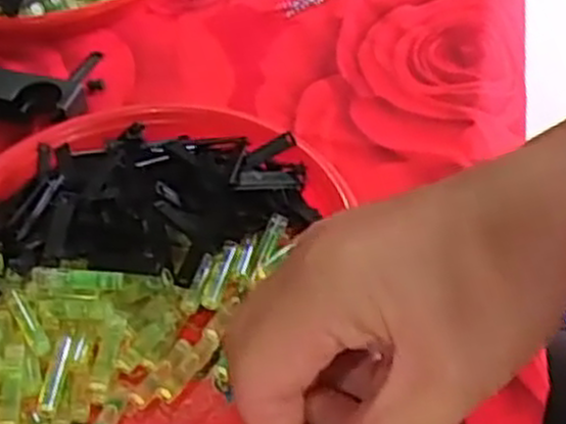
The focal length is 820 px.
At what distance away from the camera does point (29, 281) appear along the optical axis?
436mm

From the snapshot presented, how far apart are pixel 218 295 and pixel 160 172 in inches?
3.37

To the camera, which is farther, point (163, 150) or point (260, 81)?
point (260, 81)

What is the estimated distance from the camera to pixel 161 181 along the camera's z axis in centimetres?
46.8

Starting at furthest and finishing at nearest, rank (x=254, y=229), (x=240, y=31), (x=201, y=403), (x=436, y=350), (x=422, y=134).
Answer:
(x=240, y=31), (x=422, y=134), (x=254, y=229), (x=201, y=403), (x=436, y=350)

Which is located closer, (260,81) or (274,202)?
(274,202)

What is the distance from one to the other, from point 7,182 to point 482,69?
0.330m

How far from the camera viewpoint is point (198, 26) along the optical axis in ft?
2.066

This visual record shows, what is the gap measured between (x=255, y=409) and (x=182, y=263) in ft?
0.639

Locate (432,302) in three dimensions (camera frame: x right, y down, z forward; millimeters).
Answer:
(41, 25, 229)

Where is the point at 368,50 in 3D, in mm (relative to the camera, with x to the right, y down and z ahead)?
(62, -117, 592)

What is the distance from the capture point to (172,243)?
0.443 m

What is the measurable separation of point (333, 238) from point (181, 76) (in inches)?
14.35

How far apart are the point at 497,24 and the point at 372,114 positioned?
0.147 metres

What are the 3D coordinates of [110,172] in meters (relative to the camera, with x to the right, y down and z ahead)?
(-0.102, -0.024, 0.481)

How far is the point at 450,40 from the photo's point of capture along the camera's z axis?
59.6 cm

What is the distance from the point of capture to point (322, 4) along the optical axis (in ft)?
2.077

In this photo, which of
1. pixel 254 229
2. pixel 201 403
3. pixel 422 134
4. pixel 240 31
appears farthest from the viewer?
pixel 240 31

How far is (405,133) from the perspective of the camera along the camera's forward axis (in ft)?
1.745

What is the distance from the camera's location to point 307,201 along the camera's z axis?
0.479 m

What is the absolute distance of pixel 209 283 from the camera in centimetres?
43.8

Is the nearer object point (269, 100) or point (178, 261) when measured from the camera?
point (178, 261)

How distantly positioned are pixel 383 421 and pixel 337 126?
31.7cm
